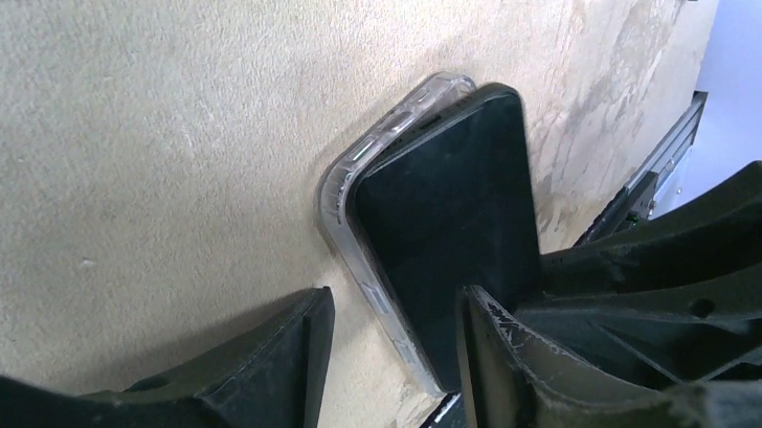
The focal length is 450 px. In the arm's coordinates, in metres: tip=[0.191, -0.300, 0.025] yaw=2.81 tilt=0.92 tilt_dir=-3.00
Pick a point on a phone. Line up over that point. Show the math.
Phone: pixel (441, 210)
Spot straight below the gripper: (369, 282)
Gap right in the image ≈ 0.027 m
Gap up in the image ≈ 0.021 m
Image right, in the arm's axes = (cos(yaw), sin(yaw)) = (cos(2.81), sin(2.81)) = (-0.946, 0.326)
Image up, in the arm's axes = (-sin(yaw), cos(yaw)) = (-0.326, -0.946)
Move = gap right * image right + gap up * image up = 0.027 * (-0.946, 0.326) + 0.021 * (-0.326, -0.946) = (-0.032, -0.011) m
Goal = tip + move = (0.191, -0.300) + (-0.032, -0.011) = (0.159, -0.311) m
Length of the move = sqrt((-0.032)^2 + (-0.011)^2) = 0.034 m
Lined up to begin with (within 0.02 m)? 0.034 >= 0.02, so no
